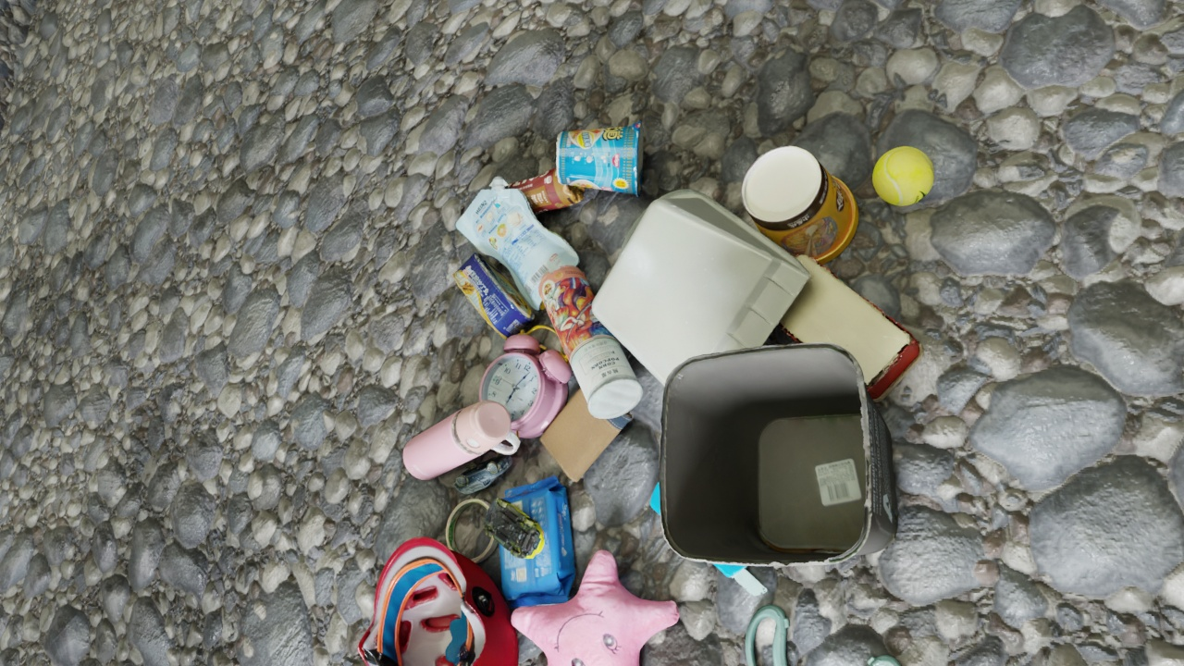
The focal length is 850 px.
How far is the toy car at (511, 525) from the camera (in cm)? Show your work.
Edges: (487, 509), (540, 550)
True size ≈ 8.4 cm
Size in the image = √((540 - 487)² + (550 - 509)²) = 67 px
Depth = focal length · true size / size in the image = 850 · 8.4 / 67 = 106.6 cm
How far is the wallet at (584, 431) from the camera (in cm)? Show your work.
Edges: (627, 415), (572, 481)
True size ≈ 11.1 cm
Size in the image = √((627 - 572)² + (481 - 415)²) = 86 px
Depth = focal length · true size / size in the image = 850 · 11.1 / 86 = 109.7 cm
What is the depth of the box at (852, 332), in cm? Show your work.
Edges: (796, 258), (920, 352)
True size ≈ 17.2 cm
Size in the image = √((920 - 796)² + (352 - 258)²) = 156 px
Depth = focal length · true size / size in the image = 850 · 17.2 / 156 = 93.7 cm
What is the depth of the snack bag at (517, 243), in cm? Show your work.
Edges: (492, 179), (576, 266)
True size ≈ 17.0 cm
Size in the image = √((576 - 492)² + (266 - 179)²) = 121 px
Depth = focal length · true size / size in the image = 850 · 17.0 / 121 = 119.4 cm
